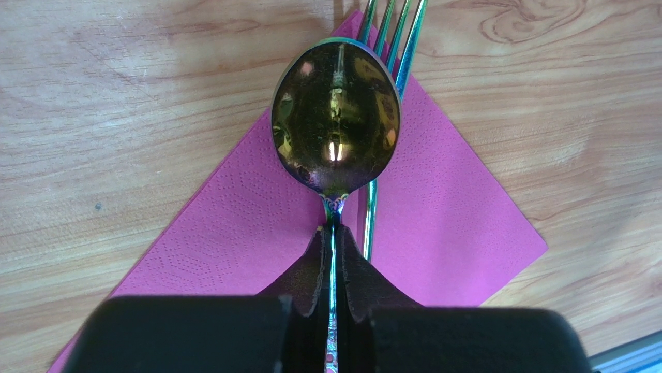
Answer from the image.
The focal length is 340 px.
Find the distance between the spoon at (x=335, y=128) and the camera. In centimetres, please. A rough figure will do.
11 centimetres
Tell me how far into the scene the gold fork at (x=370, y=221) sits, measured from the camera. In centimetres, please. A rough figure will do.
16 centimetres
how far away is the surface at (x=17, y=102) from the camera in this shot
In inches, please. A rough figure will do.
4 inches
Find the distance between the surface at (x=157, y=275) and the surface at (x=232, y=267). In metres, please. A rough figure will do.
0.03 metres
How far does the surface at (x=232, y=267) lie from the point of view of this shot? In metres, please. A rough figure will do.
0.15 metres
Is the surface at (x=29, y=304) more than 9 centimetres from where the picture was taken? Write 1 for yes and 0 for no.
1
